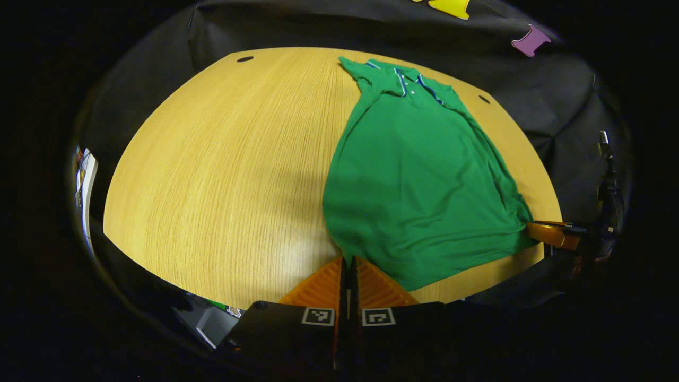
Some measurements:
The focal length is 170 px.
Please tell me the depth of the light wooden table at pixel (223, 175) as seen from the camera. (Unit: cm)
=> around 14.8 centimeters
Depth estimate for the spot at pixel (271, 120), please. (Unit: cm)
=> around 18.4 centimeters
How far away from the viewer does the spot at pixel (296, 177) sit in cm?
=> around 16.1 centimeters
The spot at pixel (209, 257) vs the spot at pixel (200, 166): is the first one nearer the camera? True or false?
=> true
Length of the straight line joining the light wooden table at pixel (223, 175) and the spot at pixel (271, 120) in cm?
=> around 9.8 centimeters
